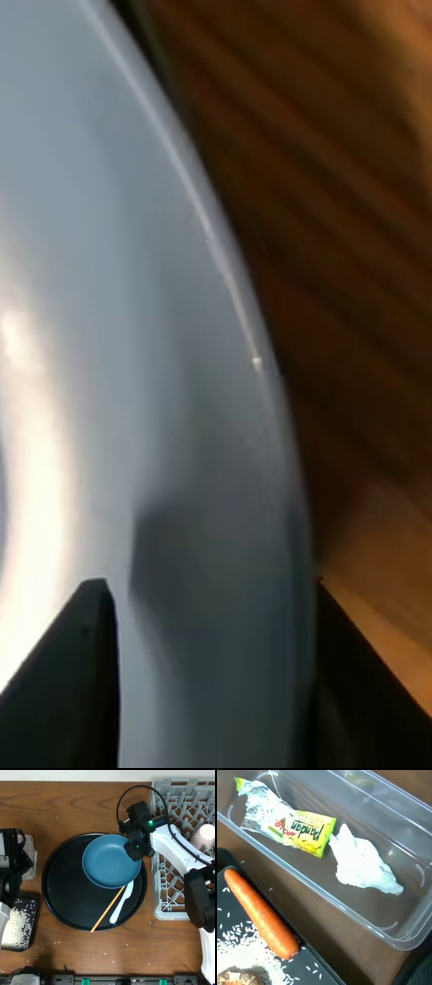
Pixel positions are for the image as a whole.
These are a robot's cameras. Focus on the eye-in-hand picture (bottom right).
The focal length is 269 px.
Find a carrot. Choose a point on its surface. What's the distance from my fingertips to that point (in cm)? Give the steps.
Where the fingertips would meet: pixel (329, 978), depth: about 9.5 cm
Carrot: pixel (261, 913), depth: about 32.2 cm
Ahead = object depth - fingertip depth = 32.2 - 9.5 = 22.7 cm
Right of the fingertips: about -8.4 cm
Down from the fingertips: about 0.2 cm
Distance = sqrt(ahead^2 + right^2 + down^2) = sqrt(22.7^2 + (-8.4)^2 + 0.2^2) = 24.2 cm
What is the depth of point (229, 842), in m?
0.38
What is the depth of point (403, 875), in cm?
34.6
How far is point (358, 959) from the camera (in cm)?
32.4
